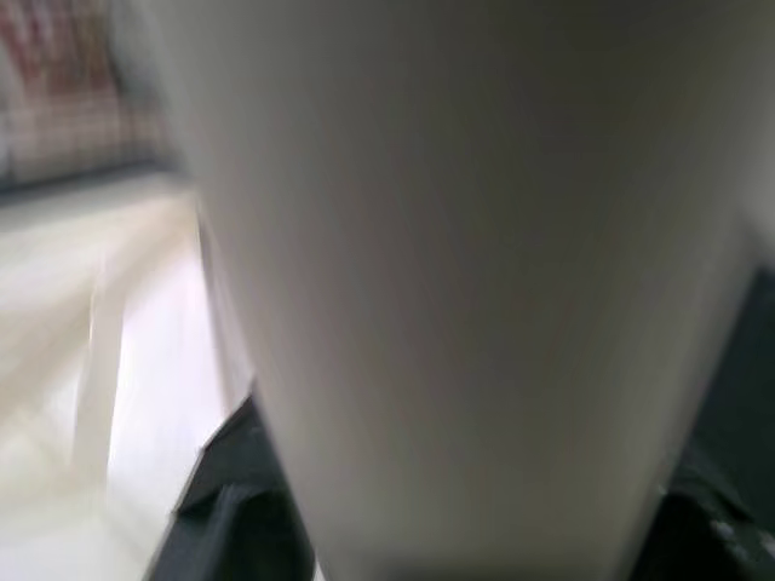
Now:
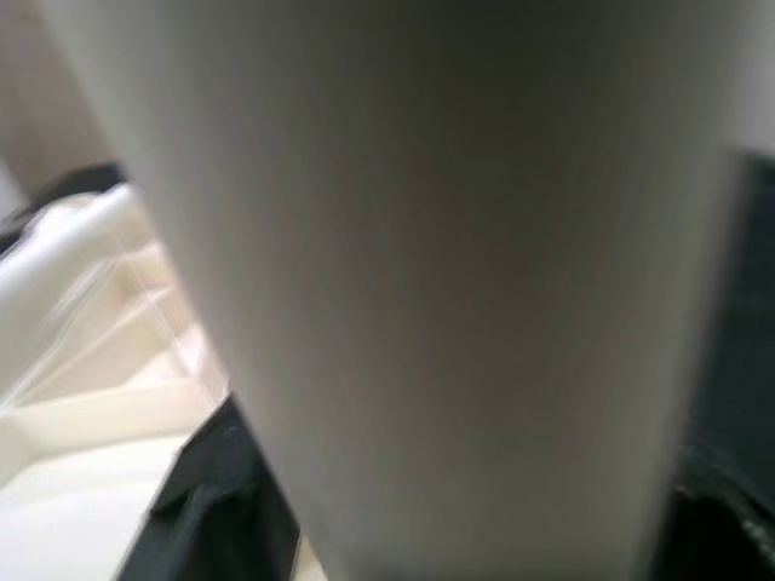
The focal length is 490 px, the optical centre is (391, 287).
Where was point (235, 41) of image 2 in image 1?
out of view
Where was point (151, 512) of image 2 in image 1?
on the gripper
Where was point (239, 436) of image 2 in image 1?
on the gripper
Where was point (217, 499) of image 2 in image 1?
on the gripper
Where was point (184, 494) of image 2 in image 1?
on the gripper
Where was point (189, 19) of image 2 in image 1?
out of view
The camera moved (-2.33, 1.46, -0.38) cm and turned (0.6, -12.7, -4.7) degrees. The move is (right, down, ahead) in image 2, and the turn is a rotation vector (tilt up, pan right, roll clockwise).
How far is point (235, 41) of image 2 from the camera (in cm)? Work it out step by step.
Same point in image 1: out of view, so can't triangulate
Depth ≈ 4.6 cm
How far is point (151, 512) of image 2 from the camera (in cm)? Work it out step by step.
Same point in image 1: it moves with the camera, so can't triangulate
Depth ≈ 6.3 cm
